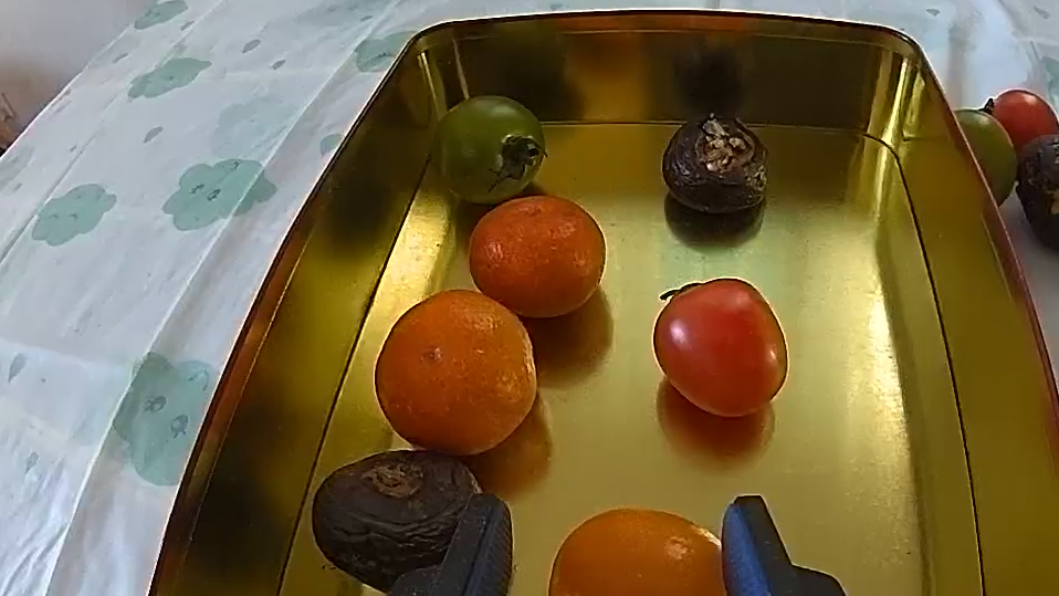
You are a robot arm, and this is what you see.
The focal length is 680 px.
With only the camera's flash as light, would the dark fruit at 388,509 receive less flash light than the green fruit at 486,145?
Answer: No.
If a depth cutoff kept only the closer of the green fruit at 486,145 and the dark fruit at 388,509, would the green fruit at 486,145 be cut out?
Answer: Yes.
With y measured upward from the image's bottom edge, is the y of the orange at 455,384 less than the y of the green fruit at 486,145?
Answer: Yes.
